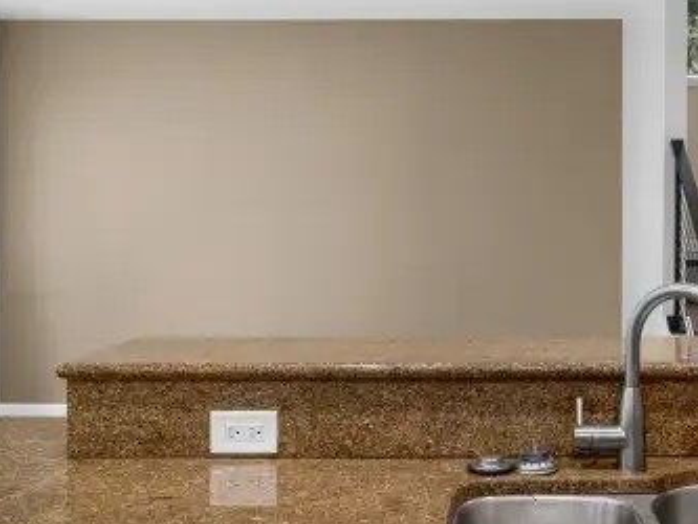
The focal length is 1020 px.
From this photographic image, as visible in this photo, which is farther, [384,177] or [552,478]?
[384,177]

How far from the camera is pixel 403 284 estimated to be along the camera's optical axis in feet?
22.1

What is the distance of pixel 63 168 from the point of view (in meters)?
7.04

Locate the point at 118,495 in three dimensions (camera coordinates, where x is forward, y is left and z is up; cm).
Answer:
(158, 34, -35)

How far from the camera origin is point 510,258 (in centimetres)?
664

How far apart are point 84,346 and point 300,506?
19.1 feet

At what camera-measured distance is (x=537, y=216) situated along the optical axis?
661 cm

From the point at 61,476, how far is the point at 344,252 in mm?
5118

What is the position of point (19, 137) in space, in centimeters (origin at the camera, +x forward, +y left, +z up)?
(706, 218, 84)

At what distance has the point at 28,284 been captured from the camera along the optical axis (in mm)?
7080

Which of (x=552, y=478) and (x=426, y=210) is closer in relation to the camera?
(x=552, y=478)

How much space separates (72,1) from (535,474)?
546 centimetres

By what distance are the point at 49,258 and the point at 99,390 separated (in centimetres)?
549

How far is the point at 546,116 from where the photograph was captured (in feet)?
21.6

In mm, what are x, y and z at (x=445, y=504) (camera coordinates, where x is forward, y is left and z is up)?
(1484, -141, -350)

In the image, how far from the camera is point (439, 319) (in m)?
6.74

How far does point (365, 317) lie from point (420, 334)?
1.24ft

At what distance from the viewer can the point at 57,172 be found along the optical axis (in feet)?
23.1

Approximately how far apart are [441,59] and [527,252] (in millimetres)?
1394

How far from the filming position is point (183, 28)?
6.87 m
